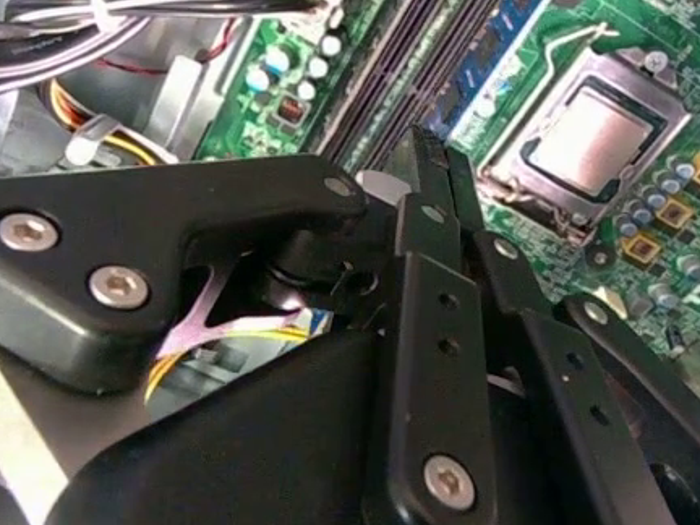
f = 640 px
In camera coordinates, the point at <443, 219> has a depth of 5 inches.
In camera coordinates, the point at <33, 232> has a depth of 3 inches.
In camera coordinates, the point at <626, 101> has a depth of 8 inches.
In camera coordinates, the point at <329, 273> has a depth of 4 inches.
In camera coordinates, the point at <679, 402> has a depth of 4 inches.
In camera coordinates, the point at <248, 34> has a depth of 9 inches.
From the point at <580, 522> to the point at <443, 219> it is 3 inches.
